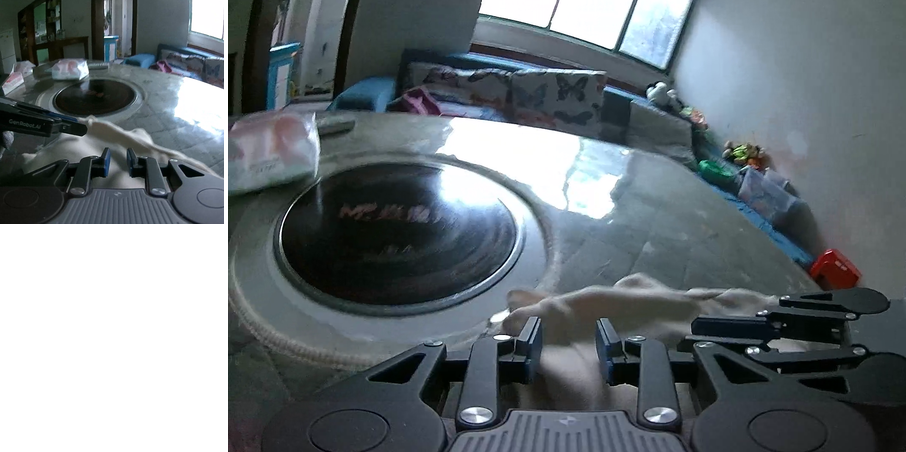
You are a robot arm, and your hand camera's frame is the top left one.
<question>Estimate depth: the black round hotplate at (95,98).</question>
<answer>Depth: 0.377 meters.</answer>
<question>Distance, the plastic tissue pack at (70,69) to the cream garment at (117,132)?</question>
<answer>0.360 meters or so.</answer>
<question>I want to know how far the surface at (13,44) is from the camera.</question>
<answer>It's roughly 3.160 meters from the lens.</answer>
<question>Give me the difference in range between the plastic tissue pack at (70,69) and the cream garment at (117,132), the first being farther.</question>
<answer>By about 0.267 meters.</answer>
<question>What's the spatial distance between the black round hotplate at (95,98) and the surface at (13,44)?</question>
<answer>It's about 4.685 meters.</answer>
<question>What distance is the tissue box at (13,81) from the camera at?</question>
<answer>The depth is 0.452 meters.</answer>
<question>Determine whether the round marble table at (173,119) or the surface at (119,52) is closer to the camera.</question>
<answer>The round marble table at (173,119), I think.</answer>
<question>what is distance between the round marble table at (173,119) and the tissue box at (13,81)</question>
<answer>My estimate is 0.587 meters.</answer>
